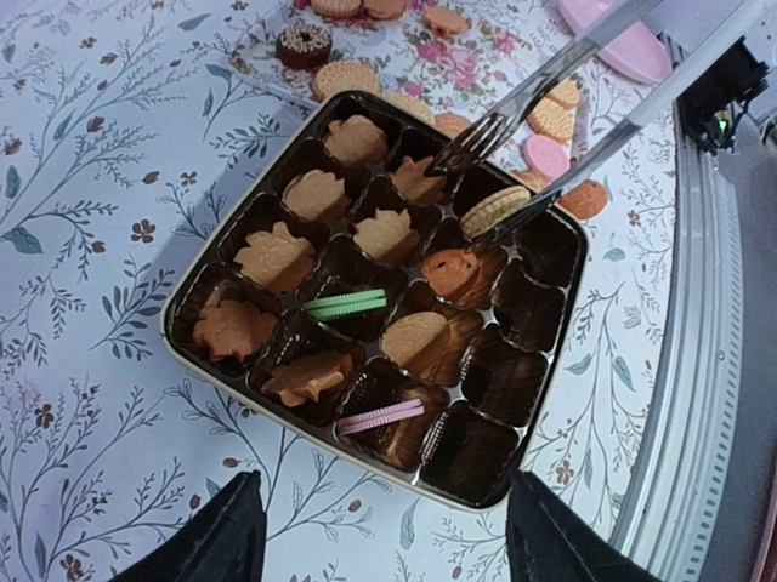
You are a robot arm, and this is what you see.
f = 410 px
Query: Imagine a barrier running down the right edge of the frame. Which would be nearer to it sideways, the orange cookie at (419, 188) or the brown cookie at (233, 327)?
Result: the orange cookie
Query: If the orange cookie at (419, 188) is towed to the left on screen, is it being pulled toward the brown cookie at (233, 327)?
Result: yes
